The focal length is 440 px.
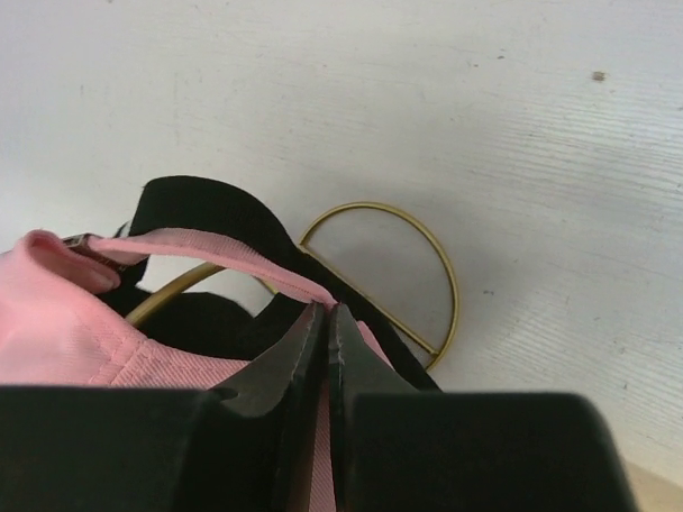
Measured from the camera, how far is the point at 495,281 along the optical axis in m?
0.289

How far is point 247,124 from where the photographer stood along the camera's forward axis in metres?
0.375

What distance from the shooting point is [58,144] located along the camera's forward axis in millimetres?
527

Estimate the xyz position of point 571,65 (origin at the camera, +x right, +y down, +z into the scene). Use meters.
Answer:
(0.130, -0.108, 0.248)

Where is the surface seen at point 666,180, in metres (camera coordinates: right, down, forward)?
(0.176, -0.041, 0.234)

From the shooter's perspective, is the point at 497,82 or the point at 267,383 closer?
the point at 267,383

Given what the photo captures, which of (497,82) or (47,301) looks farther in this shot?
(497,82)

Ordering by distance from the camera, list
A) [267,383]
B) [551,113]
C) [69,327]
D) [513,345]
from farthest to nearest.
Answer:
1. [513,345]
2. [551,113]
3. [69,327]
4. [267,383]

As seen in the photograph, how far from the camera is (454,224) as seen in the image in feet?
0.975

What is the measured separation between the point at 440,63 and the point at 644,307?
0.632 feet

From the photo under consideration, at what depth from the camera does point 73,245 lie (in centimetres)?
16.2

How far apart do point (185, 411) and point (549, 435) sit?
2.7cm

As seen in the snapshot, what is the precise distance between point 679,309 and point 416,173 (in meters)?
0.174

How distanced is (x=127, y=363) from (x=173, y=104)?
0.342 m

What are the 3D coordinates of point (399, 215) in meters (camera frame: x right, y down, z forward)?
(0.041, -0.029, 0.315)

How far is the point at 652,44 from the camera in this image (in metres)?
0.228

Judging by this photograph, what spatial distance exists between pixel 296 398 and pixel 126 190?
470mm

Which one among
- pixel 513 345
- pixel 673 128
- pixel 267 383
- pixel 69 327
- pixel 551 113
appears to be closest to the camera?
pixel 267 383

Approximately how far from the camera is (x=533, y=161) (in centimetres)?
26.6

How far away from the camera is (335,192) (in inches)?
13.44

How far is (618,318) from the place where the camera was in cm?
25.5

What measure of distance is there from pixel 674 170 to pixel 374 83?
0.622 feet

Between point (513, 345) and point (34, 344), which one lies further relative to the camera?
point (513, 345)
